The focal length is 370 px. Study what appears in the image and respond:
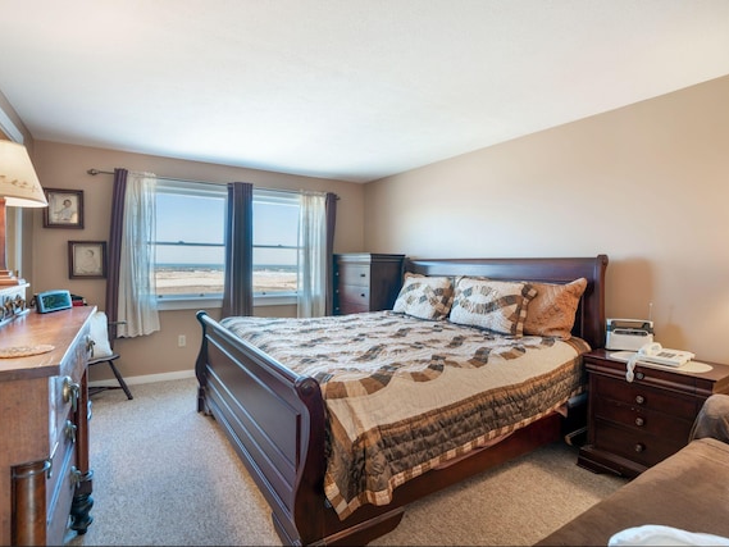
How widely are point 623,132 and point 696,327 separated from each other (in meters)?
1.33

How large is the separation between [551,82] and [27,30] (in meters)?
2.74

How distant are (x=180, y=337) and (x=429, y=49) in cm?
347

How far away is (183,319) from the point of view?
382 cm

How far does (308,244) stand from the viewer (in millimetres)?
4419

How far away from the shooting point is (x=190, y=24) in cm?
166

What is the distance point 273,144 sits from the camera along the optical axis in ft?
10.8

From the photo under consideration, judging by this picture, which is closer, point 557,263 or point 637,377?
point 637,377

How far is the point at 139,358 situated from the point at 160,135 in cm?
215

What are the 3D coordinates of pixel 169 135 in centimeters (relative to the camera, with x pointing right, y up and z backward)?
(-164, 117, -305)

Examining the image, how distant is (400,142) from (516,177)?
105 cm

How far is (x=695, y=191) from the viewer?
2.30 m

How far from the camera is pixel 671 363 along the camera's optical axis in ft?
6.77

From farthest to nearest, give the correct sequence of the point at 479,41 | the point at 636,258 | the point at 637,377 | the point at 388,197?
the point at 388,197
the point at 636,258
the point at 637,377
the point at 479,41

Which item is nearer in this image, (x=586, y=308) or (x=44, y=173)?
(x=586, y=308)

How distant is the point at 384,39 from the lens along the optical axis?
1779mm

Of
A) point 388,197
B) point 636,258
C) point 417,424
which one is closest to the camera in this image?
point 417,424

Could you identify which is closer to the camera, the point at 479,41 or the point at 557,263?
the point at 479,41

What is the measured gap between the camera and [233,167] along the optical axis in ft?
13.2

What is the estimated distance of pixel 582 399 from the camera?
2.44 metres

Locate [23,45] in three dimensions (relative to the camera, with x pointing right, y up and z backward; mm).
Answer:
(-1722, 1151, -1792)

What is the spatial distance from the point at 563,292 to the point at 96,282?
402 centimetres

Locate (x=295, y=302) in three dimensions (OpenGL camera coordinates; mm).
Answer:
(-844, -356, -4447)
